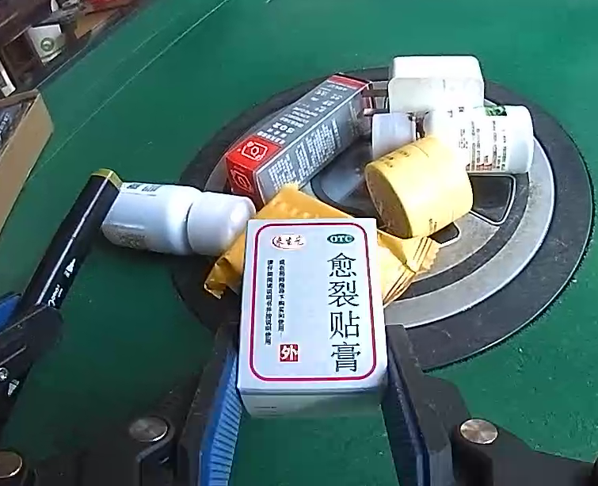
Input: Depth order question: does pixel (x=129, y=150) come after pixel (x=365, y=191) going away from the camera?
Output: yes
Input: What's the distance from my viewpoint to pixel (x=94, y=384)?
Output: approx. 0.207 m
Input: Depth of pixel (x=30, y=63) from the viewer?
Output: approx. 2.580 m
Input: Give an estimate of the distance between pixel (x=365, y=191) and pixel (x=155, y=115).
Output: approx. 0.199 m
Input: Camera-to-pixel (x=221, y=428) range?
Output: approx. 0.088 m
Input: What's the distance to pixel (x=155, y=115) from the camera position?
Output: approx. 0.361 m
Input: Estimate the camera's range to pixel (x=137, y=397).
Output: approx. 0.198 m
